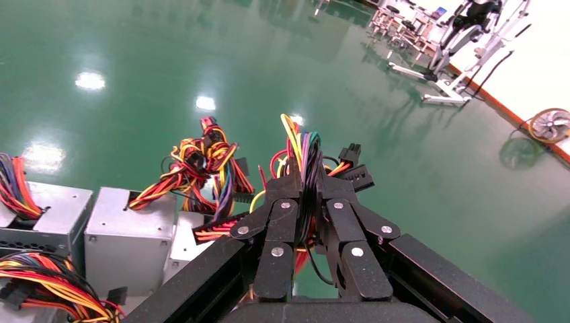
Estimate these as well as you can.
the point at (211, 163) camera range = 36.8 cm
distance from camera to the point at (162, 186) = 35.9 cm
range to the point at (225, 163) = 36.5 cm
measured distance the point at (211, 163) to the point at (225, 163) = 1.9 cm
